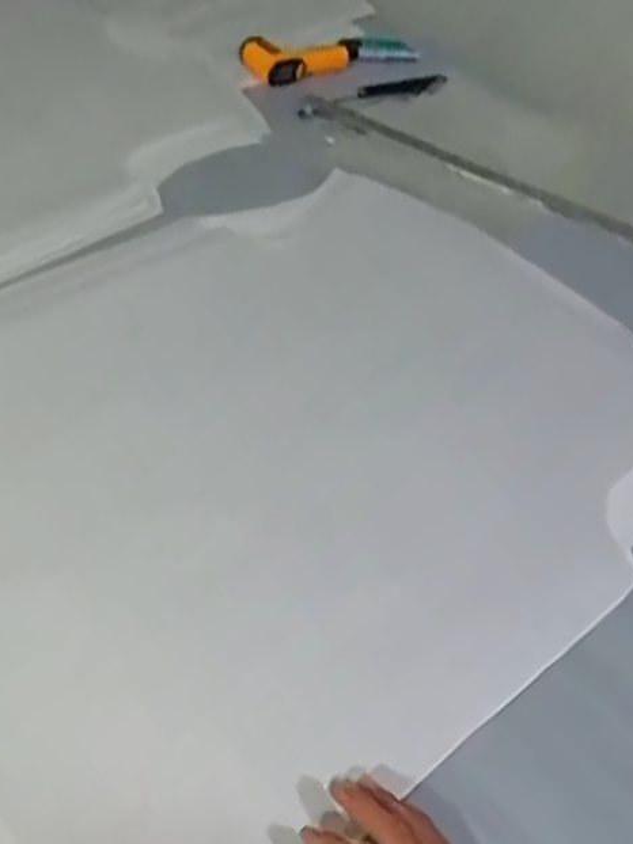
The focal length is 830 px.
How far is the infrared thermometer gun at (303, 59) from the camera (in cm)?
119.6
